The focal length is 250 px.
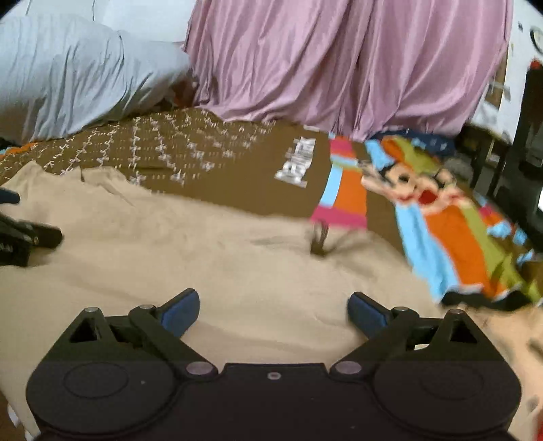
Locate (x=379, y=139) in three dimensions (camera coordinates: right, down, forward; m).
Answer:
(0.480, -0.438, 1.038)

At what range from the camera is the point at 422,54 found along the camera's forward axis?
34.80 inches

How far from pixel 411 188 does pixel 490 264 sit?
1.150ft

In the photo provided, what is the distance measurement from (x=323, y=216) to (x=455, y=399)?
363mm

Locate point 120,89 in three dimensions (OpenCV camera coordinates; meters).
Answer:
(-0.523, -0.493, 0.635)

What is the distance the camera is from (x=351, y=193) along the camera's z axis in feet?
1.65

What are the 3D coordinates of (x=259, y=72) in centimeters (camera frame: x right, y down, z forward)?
(-6.5, -67.6, 90.1)

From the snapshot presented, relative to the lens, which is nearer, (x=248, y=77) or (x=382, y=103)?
(x=248, y=77)

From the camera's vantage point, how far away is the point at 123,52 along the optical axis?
62.6cm

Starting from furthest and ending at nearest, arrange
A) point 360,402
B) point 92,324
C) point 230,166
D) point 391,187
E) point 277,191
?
1. point 391,187
2. point 230,166
3. point 277,191
4. point 92,324
5. point 360,402

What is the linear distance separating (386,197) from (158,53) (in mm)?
1009

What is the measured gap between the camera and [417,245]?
0.35 meters

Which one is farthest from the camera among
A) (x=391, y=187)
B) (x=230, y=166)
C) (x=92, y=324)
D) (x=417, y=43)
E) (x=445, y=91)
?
(x=445, y=91)

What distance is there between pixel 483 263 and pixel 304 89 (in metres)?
1.01

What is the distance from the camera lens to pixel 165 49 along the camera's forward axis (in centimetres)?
80.5

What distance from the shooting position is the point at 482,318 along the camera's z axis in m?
0.19

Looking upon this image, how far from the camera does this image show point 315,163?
0.62m

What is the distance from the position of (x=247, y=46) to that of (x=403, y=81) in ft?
2.53

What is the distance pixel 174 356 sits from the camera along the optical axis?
0.06 meters

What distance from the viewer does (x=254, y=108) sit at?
2.996ft

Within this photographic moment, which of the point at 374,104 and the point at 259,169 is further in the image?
the point at 374,104

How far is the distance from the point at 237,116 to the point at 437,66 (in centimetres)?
107.2

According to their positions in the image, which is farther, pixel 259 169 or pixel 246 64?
pixel 246 64
